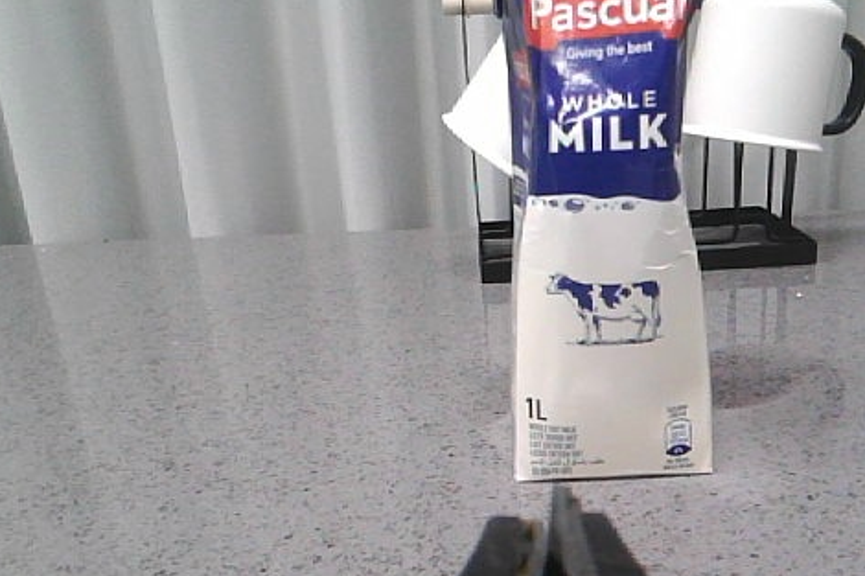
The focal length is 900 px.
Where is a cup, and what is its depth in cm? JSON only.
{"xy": [770, 46], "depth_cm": 53.4}
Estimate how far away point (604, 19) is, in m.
0.273
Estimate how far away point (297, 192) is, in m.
0.777
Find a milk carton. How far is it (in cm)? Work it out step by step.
Location: (610, 332)
Opposite edges: (517, 222), (686, 222)
Apparent size = 686 - 517 = 169 px
True size: about 5.6 cm
Depth = focal length * true size / apparent size = 900 * 5.6 / 169 = 29.8 cm
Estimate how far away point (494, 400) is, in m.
0.418
